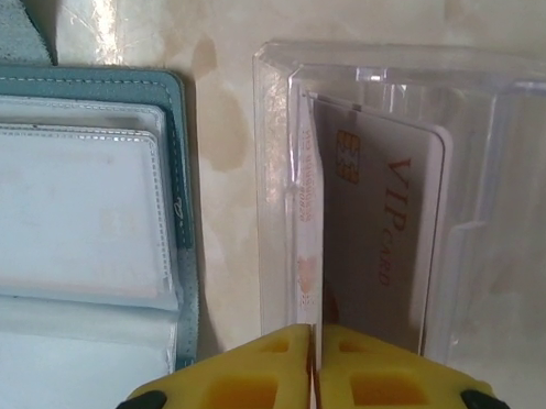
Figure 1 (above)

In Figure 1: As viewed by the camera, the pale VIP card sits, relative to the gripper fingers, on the right.
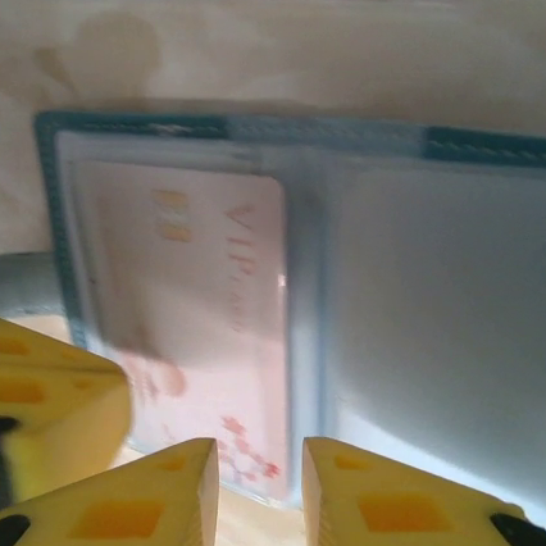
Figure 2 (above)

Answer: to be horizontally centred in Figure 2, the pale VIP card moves right.
